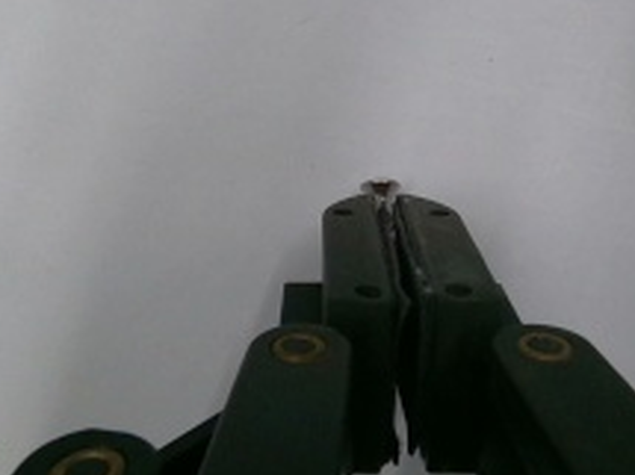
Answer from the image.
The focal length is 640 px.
Question: Estimate depth: the spot at (349,231). No need to be exact. Reply in plain English.
Answer: The depth is 10 cm.

Question: Estimate depth: the spot at (598,417). No need to be exact. Reply in plain English.
Answer: The depth is 6 cm.

Question: Estimate depth: the spot at (178,110). No need to be exact. Reply in plain English.
Answer: The depth is 12 cm.

Question: Estimate depth: the spot at (84,234). No need to be exact. Reply in plain English.
Answer: The depth is 12 cm.

Question: Estimate depth: the spot at (335,207). No need to be exact. Reply in plain English.
Answer: The depth is 12 cm.

Question: Estimate depth: the spot at (119,48). No need to be exact. Reply in plain English.
Answer: The depth is 13 cm.

